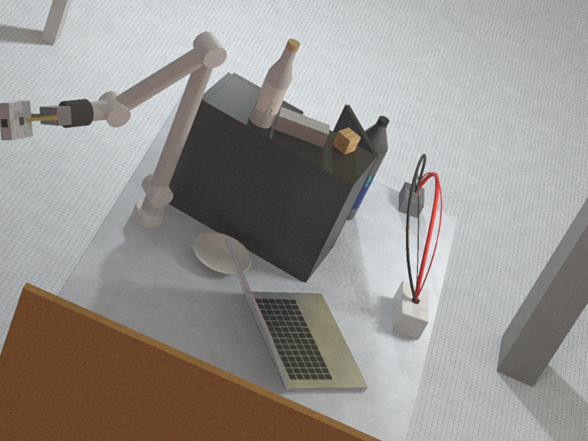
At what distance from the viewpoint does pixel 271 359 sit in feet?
10.816

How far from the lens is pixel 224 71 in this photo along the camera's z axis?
560.7cm

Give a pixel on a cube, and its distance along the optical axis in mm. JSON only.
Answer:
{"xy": [346, 140], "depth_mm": 3462}

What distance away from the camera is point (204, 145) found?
349.3 centimetres

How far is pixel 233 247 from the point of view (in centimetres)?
355.1

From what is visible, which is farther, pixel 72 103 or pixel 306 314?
pixel 306 314

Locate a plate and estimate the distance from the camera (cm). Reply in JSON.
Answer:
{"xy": [218, 253], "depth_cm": 352.7}

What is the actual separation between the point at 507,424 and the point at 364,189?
117.4cm

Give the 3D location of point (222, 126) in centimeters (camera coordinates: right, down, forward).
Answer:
(-17.3, -22.6, 344.9)

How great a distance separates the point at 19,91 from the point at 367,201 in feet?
5.311

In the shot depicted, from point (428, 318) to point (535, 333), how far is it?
109.8cm

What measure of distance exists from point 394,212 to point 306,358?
2.488ft

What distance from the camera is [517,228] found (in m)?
5.496

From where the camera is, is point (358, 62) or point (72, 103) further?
point (358, 62)

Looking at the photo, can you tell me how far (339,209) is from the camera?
3432 millimetres

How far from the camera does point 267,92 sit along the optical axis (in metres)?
3.383

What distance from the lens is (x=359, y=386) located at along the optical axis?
3.318 m

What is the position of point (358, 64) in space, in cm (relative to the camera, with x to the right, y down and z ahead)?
(27.2, -66.0, 604.6)

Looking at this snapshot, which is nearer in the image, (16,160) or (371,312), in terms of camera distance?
(371,312)
